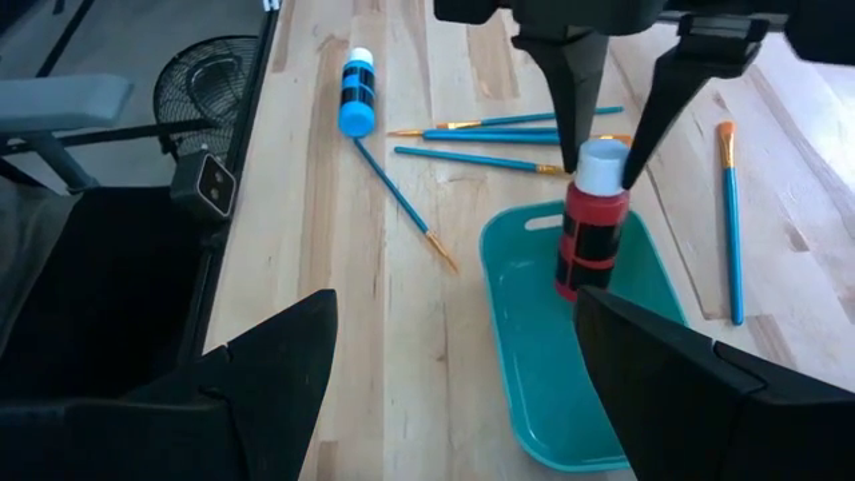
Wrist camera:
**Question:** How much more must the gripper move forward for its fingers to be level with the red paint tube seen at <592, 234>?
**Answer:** 5.0 inches.

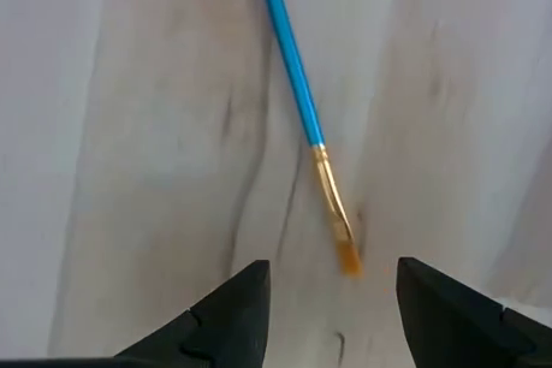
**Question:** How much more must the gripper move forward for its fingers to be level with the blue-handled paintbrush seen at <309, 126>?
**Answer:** 1.2 inches.

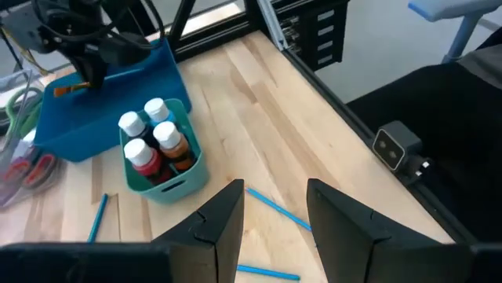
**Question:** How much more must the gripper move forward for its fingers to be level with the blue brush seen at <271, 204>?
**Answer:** 7.3 inches.

